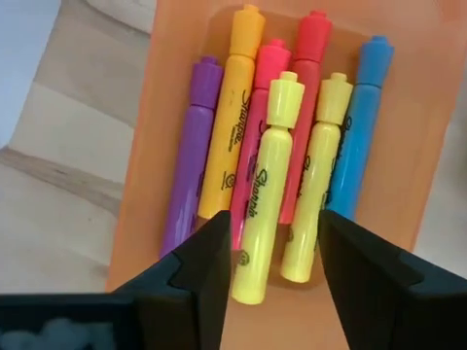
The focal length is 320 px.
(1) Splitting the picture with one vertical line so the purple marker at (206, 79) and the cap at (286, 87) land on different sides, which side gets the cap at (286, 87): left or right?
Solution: right
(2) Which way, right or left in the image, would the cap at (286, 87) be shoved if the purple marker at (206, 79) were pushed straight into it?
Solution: right
